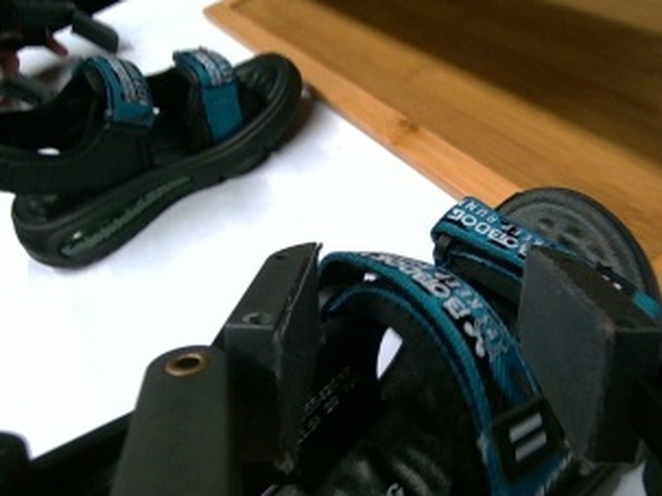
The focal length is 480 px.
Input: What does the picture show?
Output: A dark gripper reaches toward one of two black and teal sandals, beside a wooden structure on a white surface.
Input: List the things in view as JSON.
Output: ["sandal", "sandal", "gripper jaws", "wooden structure", "white surface"]
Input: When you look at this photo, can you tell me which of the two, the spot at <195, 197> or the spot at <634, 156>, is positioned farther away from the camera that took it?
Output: The spot at <195, 197>, by depth.
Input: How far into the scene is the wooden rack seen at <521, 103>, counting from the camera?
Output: Around 253mm.
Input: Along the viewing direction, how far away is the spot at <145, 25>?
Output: Around 512mm.
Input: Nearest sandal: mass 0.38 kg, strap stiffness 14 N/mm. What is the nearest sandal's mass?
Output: 0.38 kg
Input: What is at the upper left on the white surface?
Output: It is a black sandal with teal straps.
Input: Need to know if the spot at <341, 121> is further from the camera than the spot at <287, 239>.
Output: yes
